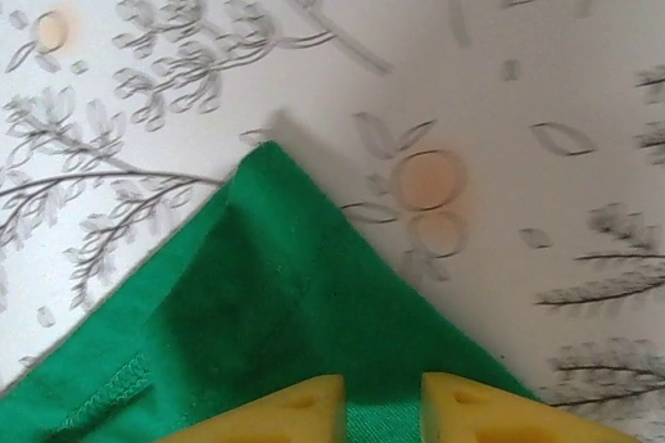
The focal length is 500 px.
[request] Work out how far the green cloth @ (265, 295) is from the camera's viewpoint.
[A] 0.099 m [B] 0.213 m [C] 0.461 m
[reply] A
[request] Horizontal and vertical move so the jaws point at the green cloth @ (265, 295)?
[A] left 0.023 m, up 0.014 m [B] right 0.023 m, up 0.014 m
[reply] A
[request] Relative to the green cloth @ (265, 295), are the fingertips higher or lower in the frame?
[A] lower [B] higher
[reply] A
